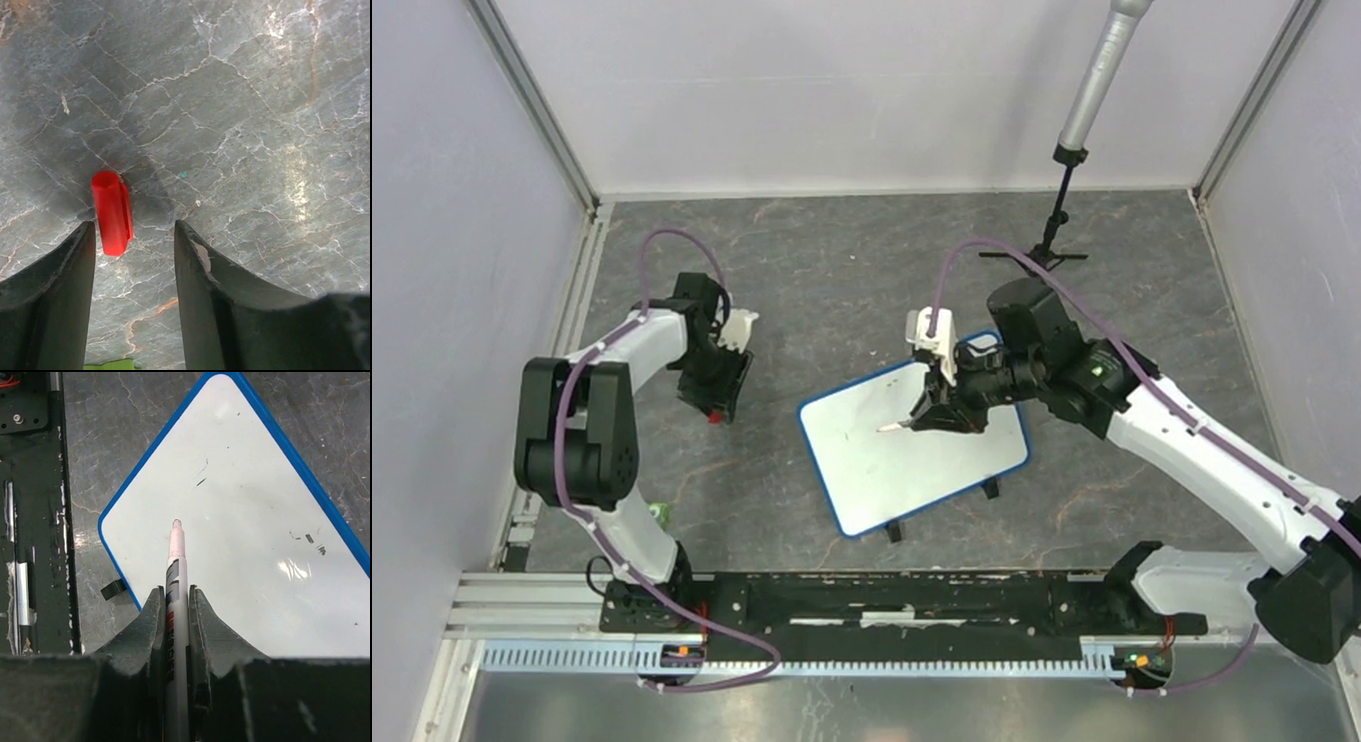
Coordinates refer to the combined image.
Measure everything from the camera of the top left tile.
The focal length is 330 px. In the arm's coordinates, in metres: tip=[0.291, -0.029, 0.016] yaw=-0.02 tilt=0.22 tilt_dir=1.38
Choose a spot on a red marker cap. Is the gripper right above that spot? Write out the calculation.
Red marker cap: at (113, 213)
Where the gripper would land: (134, 226)
Offset right in the image ≈ -0.009 m
Offset up in the image ≈ 0.012 m
Image right, in the arm's axes = (cos(yaw), sin(yaw)) = (cos(-0.02), sin(-0.02)) = (1.000, -0.020)
Image up, in the arm's axes = (-sin(yaw), cos(yaw)) = (0.020, 1.000)
Move = offset right × image right + offset up × image up = -0.009 × (1.000, -0.020) + 0.012 × (0.020, 1.000) = (-0.009, 0.012) m
Target = tip + move = (0.291, -0.029) + (-0.009, 0.012) = (0.282, -0.017) m
Distance to move = √((-0.009)² + 0.012²) = 0.015 m
Lined up (within 0.02 m)? 0.015 < 0.02, so yes
